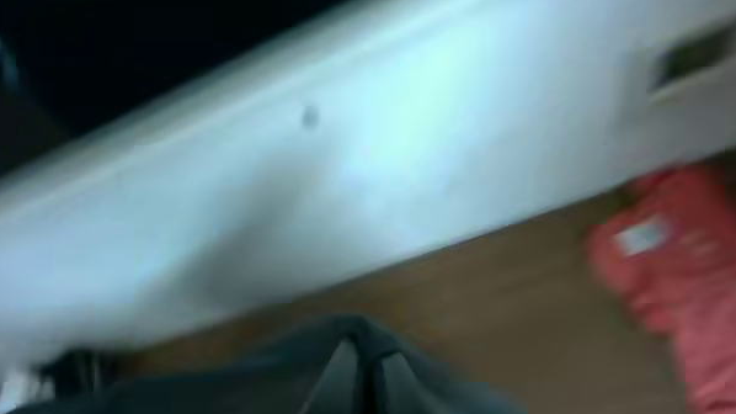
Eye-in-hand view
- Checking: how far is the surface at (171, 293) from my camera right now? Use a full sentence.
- From where the picture was taken, the surface at (171, 293) is about 67 cm away.
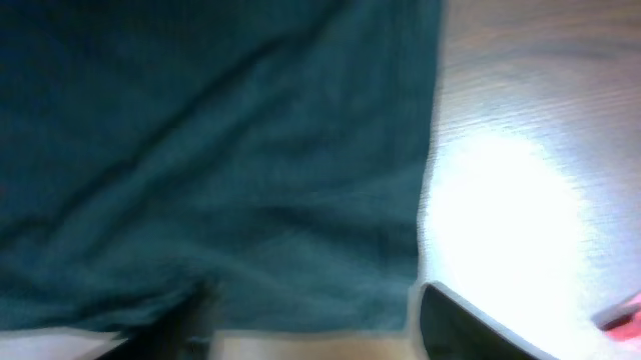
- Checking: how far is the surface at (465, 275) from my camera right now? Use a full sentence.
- From where the picture was taken, the surface at (465, 275) is about 24 cm away.
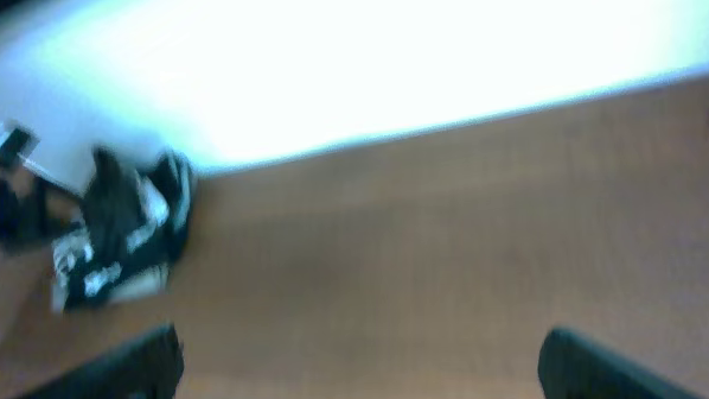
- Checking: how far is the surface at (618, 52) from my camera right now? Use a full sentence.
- From where the picture was taken, the surface at (618, 52) is about 53 cm away.
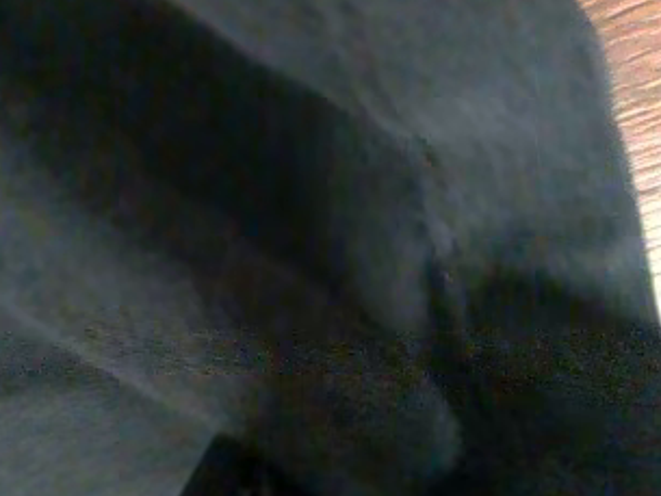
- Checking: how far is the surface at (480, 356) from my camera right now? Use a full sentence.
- From where the picture was taken, the surface at (480, 356) is about 9 cm away.
